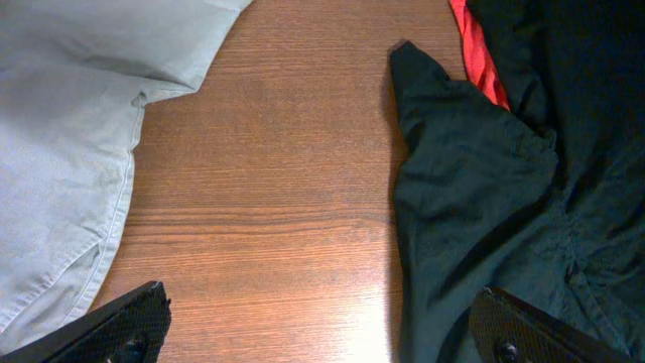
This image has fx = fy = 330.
Relative to the hand, does the shorts near (60, 151) fall on the left or right?
Answer:
Left, as far as I can tell.
I need the approach-axis distance from the fingertips to the shorts near (60, 151).
Answer:
Close to 9.6 inches.
